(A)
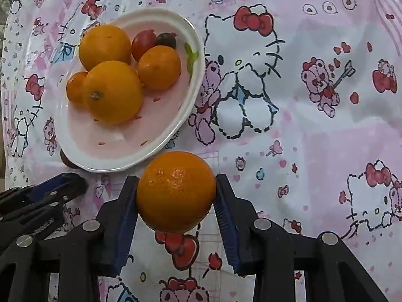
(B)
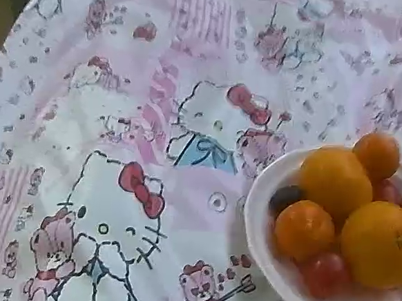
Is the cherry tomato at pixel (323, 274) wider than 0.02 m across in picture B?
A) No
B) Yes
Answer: B) Yes
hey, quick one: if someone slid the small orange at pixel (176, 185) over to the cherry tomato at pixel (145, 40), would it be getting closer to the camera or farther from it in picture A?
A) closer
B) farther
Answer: B) farther
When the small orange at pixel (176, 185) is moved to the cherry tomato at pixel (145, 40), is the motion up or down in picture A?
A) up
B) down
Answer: A) up
